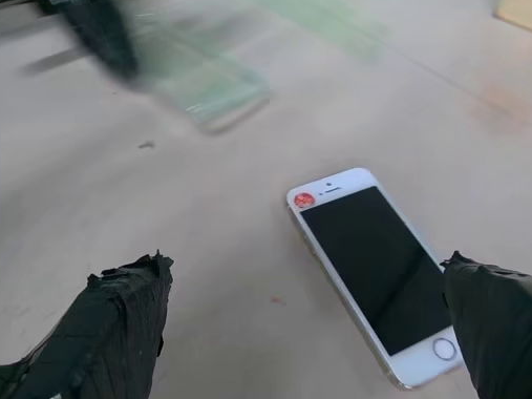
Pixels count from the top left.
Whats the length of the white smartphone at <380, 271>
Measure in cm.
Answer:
11.7 cm.
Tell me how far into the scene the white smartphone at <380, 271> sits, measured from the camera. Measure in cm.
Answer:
20.4 cm.
